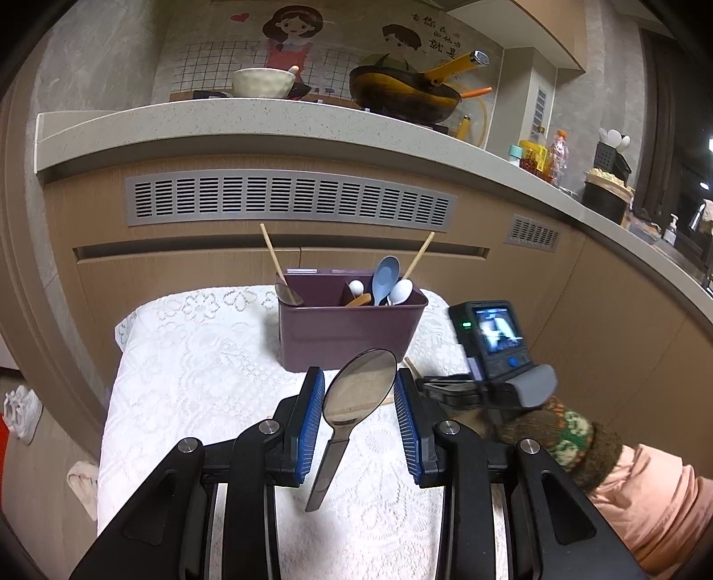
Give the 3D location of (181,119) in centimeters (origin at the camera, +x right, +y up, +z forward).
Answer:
(-23.4, 24.3, 24.9)

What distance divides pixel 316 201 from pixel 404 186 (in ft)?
0.52

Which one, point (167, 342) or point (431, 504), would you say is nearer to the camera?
point (431, 504)

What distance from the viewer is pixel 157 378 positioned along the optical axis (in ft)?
0.90

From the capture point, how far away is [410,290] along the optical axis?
37.5 cm

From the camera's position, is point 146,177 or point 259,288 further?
point 259,288

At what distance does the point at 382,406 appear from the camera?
32.5cm

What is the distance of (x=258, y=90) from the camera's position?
331 mm

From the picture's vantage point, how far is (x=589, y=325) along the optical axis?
2.142ft

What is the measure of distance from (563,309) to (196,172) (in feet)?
3.51

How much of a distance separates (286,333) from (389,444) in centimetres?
17.5

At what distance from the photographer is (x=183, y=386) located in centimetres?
27.9

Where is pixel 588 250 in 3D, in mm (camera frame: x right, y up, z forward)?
(755, 169, 648)

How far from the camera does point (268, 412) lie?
287 mm

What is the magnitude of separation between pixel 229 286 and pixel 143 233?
0.18 m

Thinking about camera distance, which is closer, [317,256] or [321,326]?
[321,326]

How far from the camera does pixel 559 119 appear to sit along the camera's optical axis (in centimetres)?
76.8

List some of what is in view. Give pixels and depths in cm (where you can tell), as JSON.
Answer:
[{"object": "purple utensil holder", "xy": [348, 333], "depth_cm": 33.0}, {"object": "counter", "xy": [223, 130], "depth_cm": 28.3}, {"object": "white lace cloth", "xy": [201, 379]}, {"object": "metal spoon", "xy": [352, 402], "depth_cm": 11.8}]
